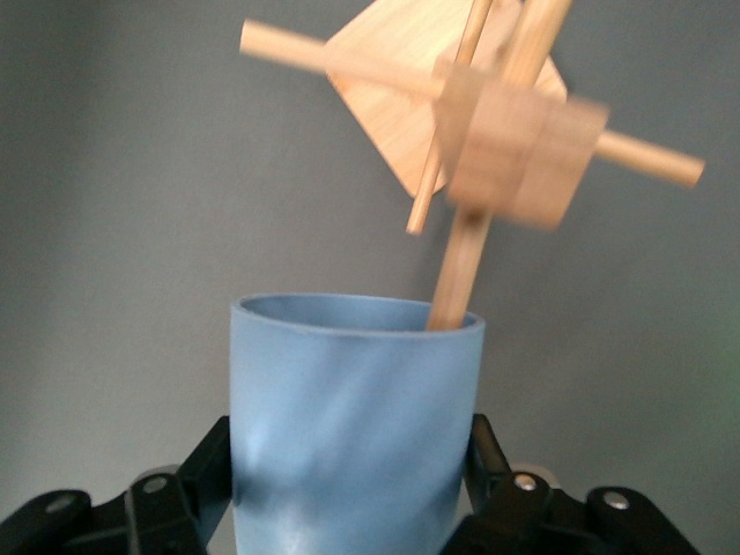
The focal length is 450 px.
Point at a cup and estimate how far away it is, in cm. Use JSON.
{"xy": [353, 399], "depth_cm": 10.5}
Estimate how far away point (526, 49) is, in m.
0.103
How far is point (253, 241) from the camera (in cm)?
48.7
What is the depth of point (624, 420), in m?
0.540
